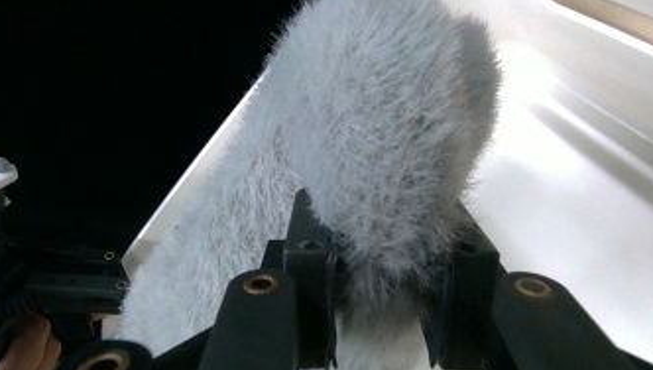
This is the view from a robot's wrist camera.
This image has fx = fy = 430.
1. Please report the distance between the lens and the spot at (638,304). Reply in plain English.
Around 16.6 centimetres.
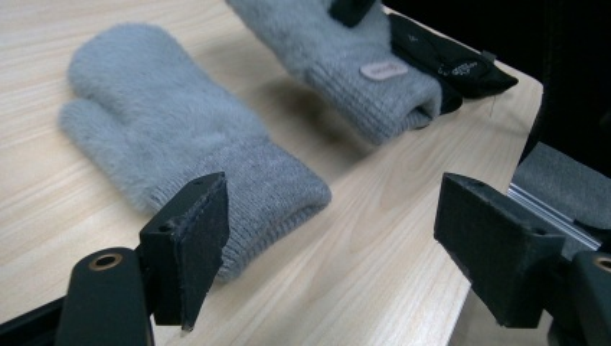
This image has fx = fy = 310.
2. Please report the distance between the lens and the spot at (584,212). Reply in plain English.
Around 110.8 centimetres.
